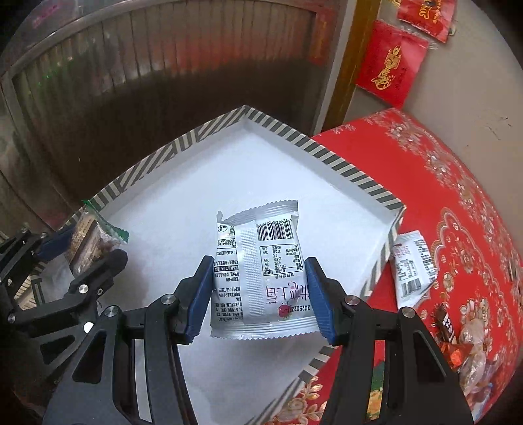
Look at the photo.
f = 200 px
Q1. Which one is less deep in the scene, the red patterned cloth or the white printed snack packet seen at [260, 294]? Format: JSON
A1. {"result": "white printed snack packet"}

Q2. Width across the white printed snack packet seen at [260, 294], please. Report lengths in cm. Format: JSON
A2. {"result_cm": 5}

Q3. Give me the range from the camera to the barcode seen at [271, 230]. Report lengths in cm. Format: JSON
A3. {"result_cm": 12}

